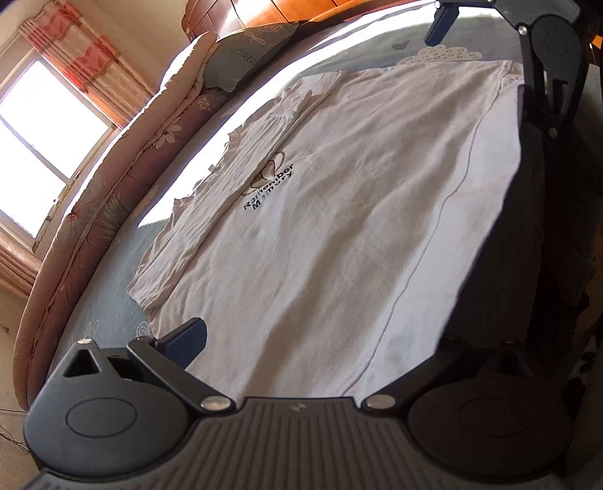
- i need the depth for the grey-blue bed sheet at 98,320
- around 486 mm
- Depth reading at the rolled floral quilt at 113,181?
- around 821 mm
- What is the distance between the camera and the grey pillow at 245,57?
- around 822 mm
